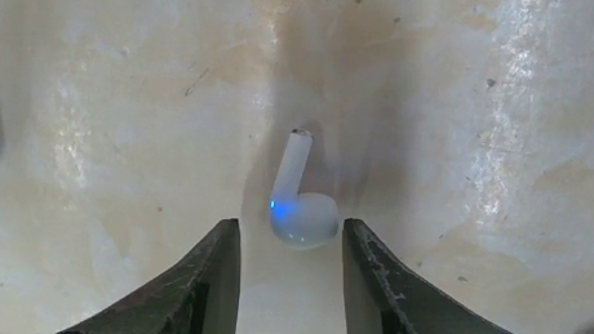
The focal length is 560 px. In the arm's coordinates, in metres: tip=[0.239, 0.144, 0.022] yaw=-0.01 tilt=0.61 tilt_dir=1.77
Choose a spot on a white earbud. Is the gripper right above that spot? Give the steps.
White earbud: pixel (304, 213)
Where the gripper would land: (291, 230)
Offset right in the picture ≈ 0.004 m
Offset up in the picture ≈ 0.005 m
Picture right, in the arm's axes = (cos(yaw), sin(yaw)) = (cos(-0.01), sin(-0.01)) = (1.000, -0.010)
Picture up, in the arm's axes = (-sin(yaw), cos(yaw)) = (0.010, 1.000)
Move = offset right · picture right + offset up · picture up = 0.004 · (1.000, -0.010) + 0.005 · (0.010, 1.000) = (0.004, 0.005) m
Goal = tip + move = (0.239, 0.144) + (0.004, 0.005) = (0.243, 0.149) m
Length of the move = √(0.004² + 0.005²) = 0.006 m
Lined up (within 0.02 m)? 0.006 < 0.02, so yes
